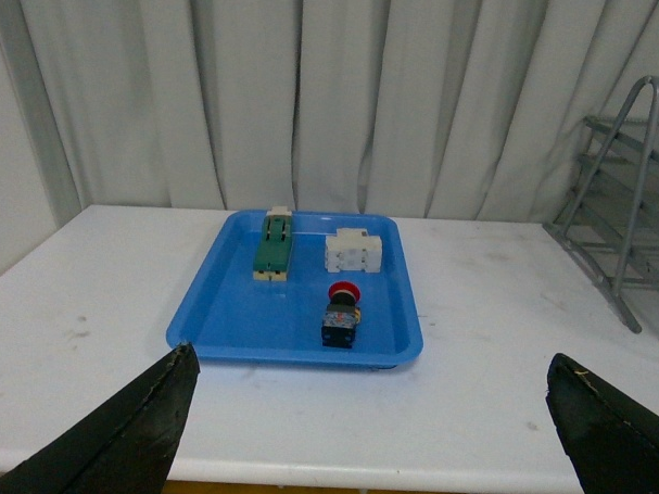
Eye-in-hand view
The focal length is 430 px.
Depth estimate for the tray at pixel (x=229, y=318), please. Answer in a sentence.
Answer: It's 50.9 centimetres away.
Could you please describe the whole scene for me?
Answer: A shallow tray holding three small components sits on a white tabletop, with a pale curtain hanging behind it. A grey metal frame resembling a step ladder stands at the right edge. Two dark gripper fingers reach in from the lower corners.
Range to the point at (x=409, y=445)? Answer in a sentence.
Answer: I'd say 36.9 centimetres.
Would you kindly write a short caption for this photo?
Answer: A robot gripper faces a tray of small electrical-looking parts on a table.
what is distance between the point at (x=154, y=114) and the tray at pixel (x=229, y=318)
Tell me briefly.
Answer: About 35.6 centimetres apart.
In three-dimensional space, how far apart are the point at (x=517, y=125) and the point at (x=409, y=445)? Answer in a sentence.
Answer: That's roughly 49.0 centimetres.
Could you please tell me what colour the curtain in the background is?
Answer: The curtain is a pale greyish white.
